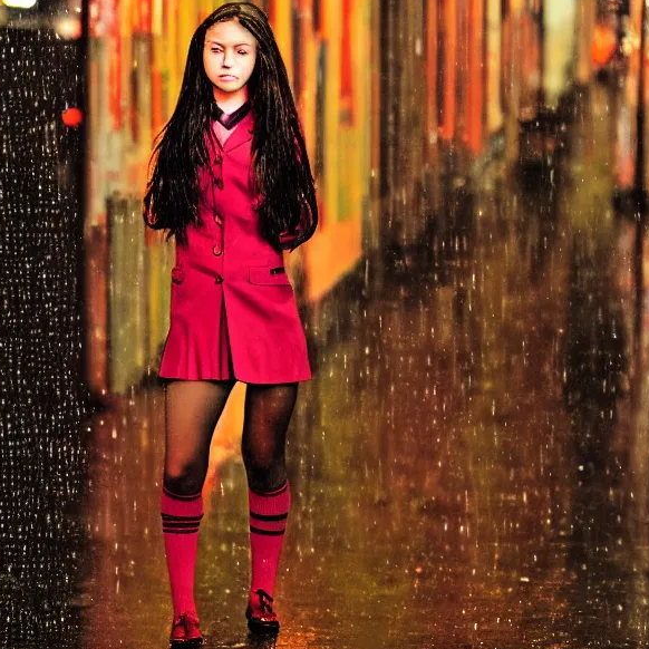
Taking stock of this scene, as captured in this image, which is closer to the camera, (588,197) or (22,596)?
(22,596)

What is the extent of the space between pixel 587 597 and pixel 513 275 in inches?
352

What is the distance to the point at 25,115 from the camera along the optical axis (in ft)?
36.4

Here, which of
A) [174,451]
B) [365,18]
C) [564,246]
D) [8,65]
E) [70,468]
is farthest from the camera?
[564,246]

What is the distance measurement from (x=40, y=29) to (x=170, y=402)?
533 cm

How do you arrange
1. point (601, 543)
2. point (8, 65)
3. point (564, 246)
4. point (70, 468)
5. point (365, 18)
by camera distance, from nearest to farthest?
point (601, 543) < point (70, 468) < point (8, 65) < point (365, 18) < point (564, 246)

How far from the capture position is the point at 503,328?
1203cm

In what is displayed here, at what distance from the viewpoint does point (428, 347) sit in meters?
11.4

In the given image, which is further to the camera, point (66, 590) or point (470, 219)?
point (470, 219)

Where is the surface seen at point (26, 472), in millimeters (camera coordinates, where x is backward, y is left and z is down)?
(-7691, 1117, 553)

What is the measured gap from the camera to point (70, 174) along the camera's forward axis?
9622mm

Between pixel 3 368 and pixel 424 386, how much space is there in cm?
204

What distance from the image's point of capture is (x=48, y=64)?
38.6ft

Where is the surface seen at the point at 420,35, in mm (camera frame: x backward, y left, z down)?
(-18022, -851, -2555)

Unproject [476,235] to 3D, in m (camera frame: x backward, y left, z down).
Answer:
(-18.14, -1.35, -0.79)

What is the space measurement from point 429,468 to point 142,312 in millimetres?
2216

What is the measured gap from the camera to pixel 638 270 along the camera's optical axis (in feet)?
49.1

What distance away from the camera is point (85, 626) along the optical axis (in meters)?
5.52

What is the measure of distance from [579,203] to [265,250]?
16.8m

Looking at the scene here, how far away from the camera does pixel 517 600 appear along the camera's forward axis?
5853 millimetres

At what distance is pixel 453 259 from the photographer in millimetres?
16293

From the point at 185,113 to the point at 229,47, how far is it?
21 centimetres

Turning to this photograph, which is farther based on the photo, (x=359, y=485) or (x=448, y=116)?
(x=448, y=116)
